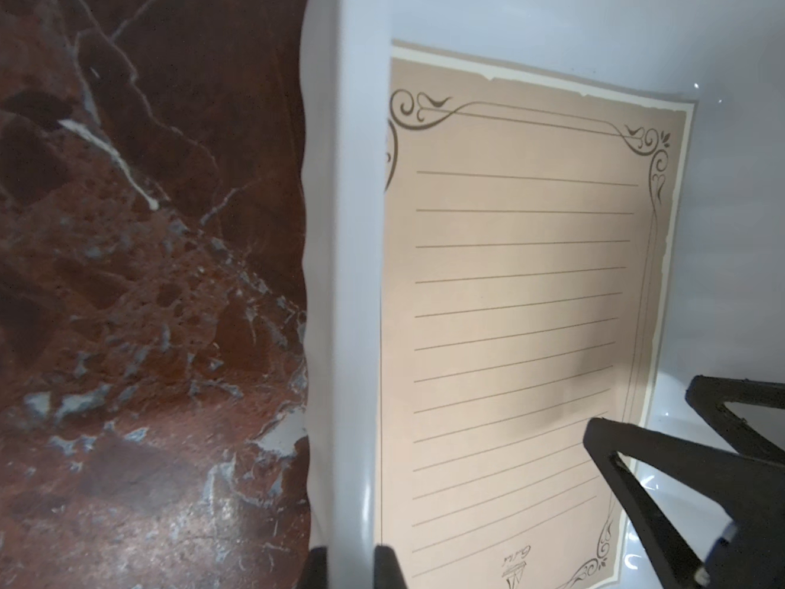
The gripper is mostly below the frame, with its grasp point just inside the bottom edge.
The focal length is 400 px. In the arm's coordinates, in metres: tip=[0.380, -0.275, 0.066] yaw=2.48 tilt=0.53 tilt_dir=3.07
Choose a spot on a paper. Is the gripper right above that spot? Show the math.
Paper: at (534, 172)
Where the gripper would land: (288, 467)
Offset right in the image ≈ 0.101 m
Offset up in the image ≈ 0.100 m
Image right, in the arm's axes = (cos(yaw), sin(yaw)) = (cos(2.48), sin(2.48)) = (-0.789, 0.614)
Image up, in the arm's axes = (-sin(yaw), cos(yaw)) = (-0.614, -0.789)
Move = offset right × image right + offset up × image up = 0.101 × (-0.789, 0.614) + 0.100 × (-0.614, -0.789) = (-0.141, -0.017) m
Target = tip + move = (0.380, -0.275) + (-0.141, -0.017) = (0.239, -0.292) m
Length of the move = √((-0.141)² + (-0.017)²) = 0.142 m
Lined up (within 0.02 m)? 0.142 ≥ 0.02, so no
